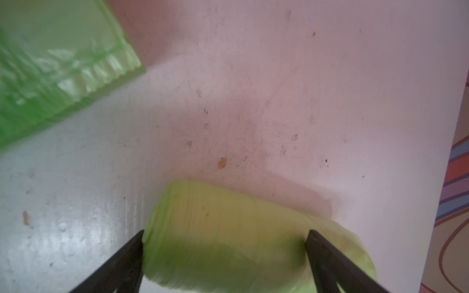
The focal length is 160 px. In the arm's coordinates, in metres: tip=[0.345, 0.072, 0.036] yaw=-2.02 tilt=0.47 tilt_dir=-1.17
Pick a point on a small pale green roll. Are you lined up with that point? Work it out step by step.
Small pale green roll: at (223, 241)
Going straight down, the gripper lands at: (227, 240)
Error right in the picture ≈ -0.006 m
Error up in the picture ≈ 0.007 m
Picture right, in the arm's axes = (cos(yaw), sin(yaw)) = (cos(-2.02), sin(-2.02)) = (-0.434, -0.901)
Picture up, in the arm's axes = (-sin(yaw), cos(yaw)) = (0.901, -0.434)
Move = error right · picture right + error up · picture up = -0.006 · (-0.434, -0.901) + 0.007 · (0.901, -0.434) = (0.009, 0.002) m
Goal = tip + move = (0.345, 0.072) + (0.009, 0.002) = (0.354, 0.074) m
Length of the move = √(0.009² + 0.002²) = 0.009 m
Lined up (within 0.02 m)? 0.009 < 0.02, so yes
